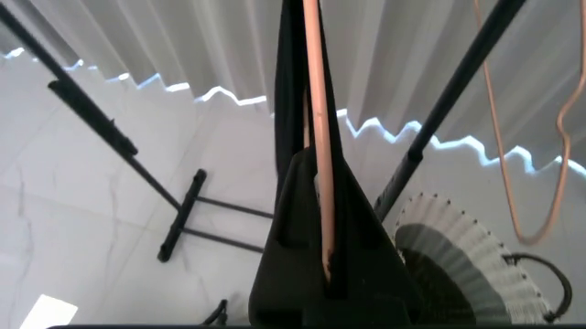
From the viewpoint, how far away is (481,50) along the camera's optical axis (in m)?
0.316

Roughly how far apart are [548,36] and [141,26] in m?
1.405

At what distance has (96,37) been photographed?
1.336 metres

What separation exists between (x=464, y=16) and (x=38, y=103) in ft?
6.190

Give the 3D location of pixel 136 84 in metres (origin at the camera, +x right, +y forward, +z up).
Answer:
(-0.803, 1.526, 0.417)

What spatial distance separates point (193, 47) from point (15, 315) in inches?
46.58

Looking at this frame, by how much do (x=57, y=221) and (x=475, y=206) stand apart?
168.5 centimetres

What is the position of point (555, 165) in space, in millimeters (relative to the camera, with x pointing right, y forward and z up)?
(1116, 1230, -6)

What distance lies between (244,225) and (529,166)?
1229mm

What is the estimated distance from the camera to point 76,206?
1206 millimetres

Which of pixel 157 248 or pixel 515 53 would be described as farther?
pixel 157 248

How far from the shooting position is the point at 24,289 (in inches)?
41.20

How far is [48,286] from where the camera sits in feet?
3.455

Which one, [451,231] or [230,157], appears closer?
[451,231]

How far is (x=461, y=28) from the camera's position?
844mm

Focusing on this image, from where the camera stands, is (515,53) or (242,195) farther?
(242,195)

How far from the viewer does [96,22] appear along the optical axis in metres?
1.234

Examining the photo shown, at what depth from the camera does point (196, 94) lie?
145.2 cm

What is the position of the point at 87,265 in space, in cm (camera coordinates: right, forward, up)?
(-76.4, 109.2, -37.9)

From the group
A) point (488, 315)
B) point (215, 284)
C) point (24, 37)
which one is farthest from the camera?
point (215, 284)

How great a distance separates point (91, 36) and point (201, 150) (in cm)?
73.6

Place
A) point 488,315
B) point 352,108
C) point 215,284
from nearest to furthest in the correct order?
point 488,315 → point 215,284 → point 352,108

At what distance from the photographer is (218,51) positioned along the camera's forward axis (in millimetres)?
1234
